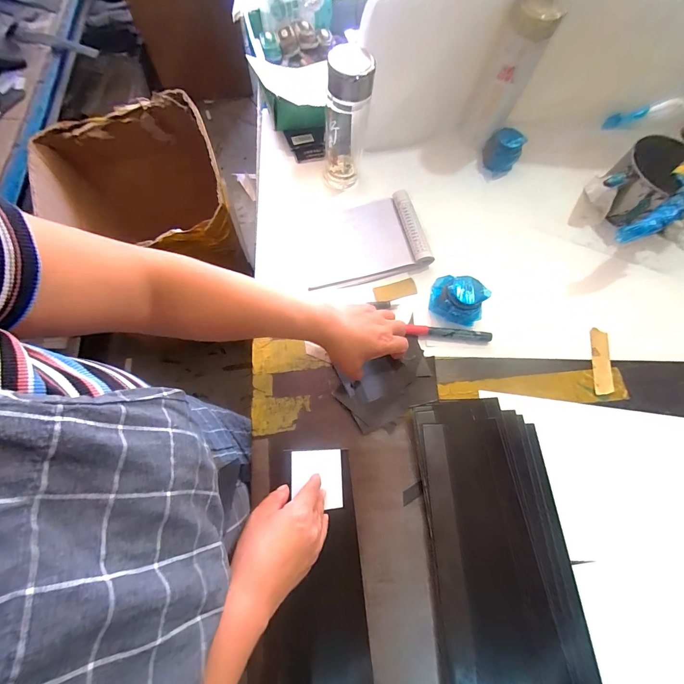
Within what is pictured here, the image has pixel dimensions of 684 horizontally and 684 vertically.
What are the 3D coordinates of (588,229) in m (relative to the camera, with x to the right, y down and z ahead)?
(0.449, -0.205, 0.625)

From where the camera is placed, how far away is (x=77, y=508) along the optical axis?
173mm

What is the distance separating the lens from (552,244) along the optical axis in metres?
0.615

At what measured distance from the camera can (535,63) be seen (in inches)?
21.37

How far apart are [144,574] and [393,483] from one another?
0.330 m

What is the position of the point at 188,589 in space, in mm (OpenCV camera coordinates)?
(-92, 147, 205)

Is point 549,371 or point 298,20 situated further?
point 298,20

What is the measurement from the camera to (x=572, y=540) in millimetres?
454

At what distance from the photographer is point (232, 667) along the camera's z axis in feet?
0.916

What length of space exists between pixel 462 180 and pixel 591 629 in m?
0.704

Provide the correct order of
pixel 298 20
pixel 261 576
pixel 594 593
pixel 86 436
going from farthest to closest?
1. pixel 298 20
2. pixel 594 593
3. pixel 261 576
4. pixel 86 436

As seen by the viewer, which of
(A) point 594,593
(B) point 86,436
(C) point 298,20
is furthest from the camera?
(C) point 298,20

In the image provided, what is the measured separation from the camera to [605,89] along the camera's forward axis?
0.640 meters

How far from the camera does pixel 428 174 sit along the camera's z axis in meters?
0.655

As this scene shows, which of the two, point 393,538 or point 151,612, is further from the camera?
point 393,538

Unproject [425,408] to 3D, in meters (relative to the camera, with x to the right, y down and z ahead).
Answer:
(0.120, 0.095, 0.491)

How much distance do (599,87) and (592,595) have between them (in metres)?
0.832

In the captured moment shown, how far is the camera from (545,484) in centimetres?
46.5

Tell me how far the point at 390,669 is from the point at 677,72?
3.618ft

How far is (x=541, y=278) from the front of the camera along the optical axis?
1.933 feet

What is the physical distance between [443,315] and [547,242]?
26.5 cm

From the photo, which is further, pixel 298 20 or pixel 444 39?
pixel 298 20

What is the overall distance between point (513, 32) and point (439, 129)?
16.8 centimetres
